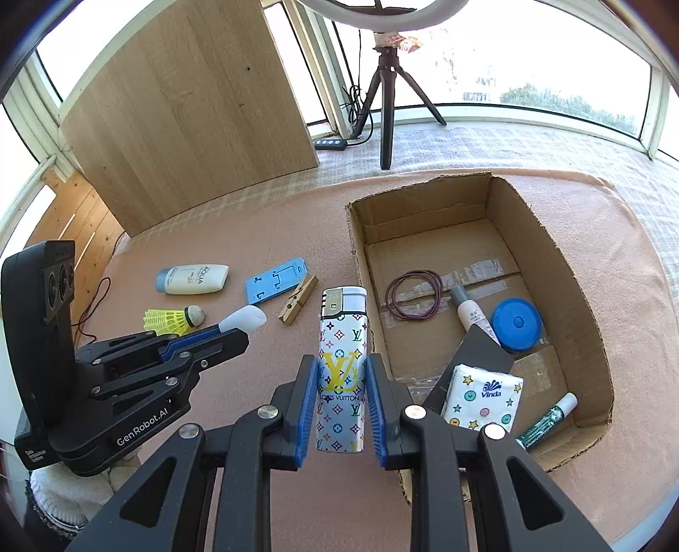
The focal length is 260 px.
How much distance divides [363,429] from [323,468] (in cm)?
12.0

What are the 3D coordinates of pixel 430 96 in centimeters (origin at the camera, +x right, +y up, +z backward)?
(17.6, 39.2, -38.7)

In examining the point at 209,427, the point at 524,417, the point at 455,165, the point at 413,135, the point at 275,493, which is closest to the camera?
the point at 524,417

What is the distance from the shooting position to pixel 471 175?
21.9 cm

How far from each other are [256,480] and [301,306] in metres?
0.23

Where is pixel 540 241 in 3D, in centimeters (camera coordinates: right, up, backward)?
(17.7, 4.7, -18.0)

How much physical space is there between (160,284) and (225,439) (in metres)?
0.36

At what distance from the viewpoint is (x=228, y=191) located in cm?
44.0

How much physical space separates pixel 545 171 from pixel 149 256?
28.74 inches

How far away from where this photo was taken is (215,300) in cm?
31.3

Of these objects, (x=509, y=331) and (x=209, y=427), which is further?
(x=209, y=427)

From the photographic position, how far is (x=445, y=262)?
0.810 ft

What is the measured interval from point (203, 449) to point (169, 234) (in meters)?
0.53

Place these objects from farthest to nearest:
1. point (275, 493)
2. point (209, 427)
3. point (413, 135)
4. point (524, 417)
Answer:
1. point (413, 135)
2. point (209, 427)
3. point (275, 493)
4. point (524, 417)

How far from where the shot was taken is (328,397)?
0.11 meters

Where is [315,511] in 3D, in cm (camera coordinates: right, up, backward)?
(-2.2, -18.7, -16.9)

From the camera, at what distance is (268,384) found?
240mm

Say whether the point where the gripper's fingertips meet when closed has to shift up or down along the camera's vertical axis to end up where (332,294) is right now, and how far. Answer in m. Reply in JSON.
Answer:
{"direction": "up", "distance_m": 0.037}

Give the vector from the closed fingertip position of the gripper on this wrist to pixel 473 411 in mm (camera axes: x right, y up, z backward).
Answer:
(87, -41, -18)

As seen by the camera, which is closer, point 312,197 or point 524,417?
point 524,417

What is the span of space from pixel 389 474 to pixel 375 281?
7.03 inches

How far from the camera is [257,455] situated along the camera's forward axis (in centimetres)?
5.8

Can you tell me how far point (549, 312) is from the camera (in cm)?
18.0

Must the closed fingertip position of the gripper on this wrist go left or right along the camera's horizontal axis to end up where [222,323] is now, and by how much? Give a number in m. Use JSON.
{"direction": "left", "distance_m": 0.082}

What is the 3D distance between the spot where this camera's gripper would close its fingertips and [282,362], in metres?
0.14

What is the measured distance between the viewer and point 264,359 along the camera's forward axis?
0.25 m

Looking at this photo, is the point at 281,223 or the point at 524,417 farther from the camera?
the point at 281,223
